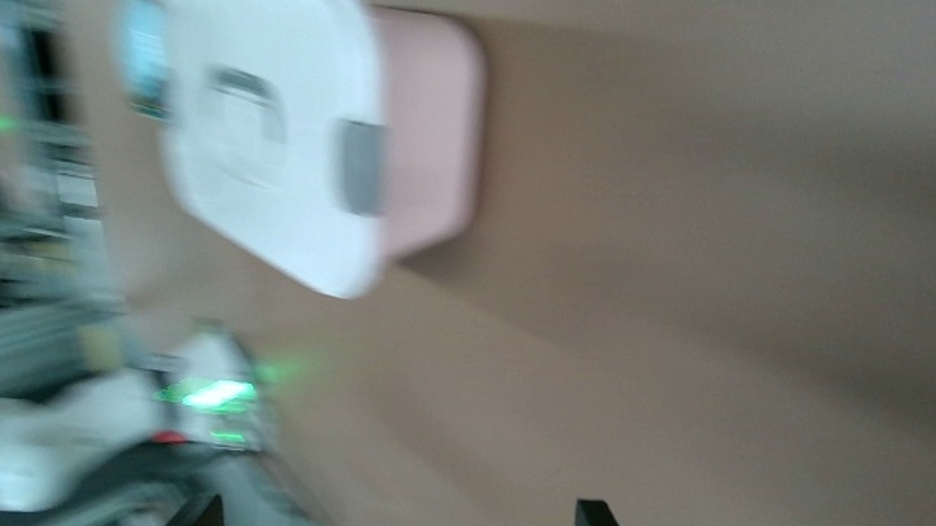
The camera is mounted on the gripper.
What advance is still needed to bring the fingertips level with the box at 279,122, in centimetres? 30.7
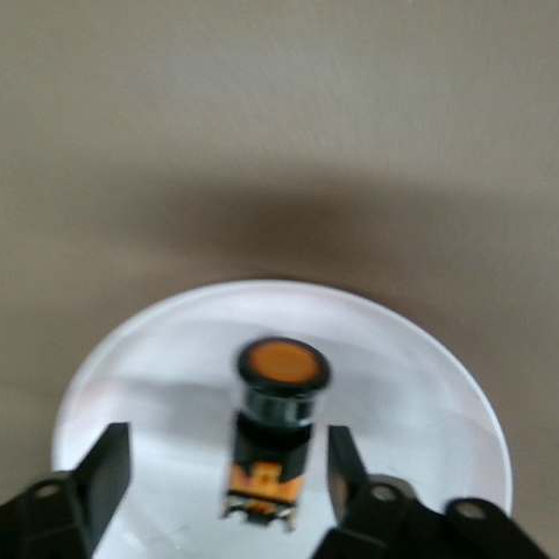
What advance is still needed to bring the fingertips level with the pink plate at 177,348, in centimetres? 1.6
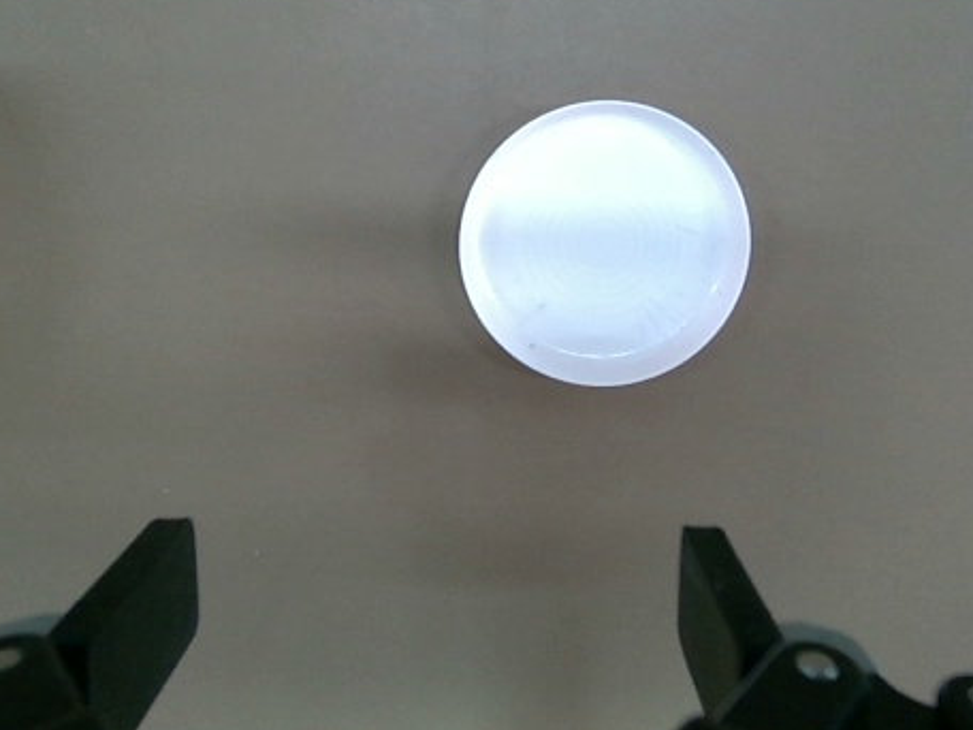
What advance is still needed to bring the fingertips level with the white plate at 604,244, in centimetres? 37.7
